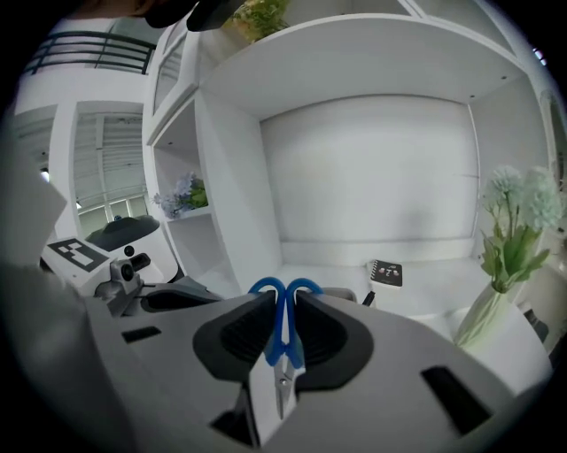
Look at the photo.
* **range to the small black notepad at (386, 272):** 0.298 m
* **camera depth of the spot at pixel (265, 262):** 0.384 m
* **the spot at pixel (181, 266) z-depth:** 0.386 m
* **depth at the spot at pixel (255, 233):** 0.348 m
* **depth of the spot at pixel (282, 111):** 0.334 m
* **farther one between the spot at pixel (371, 184) and the spot at pixel (265, 128):** the spot at pixel (265, 128)
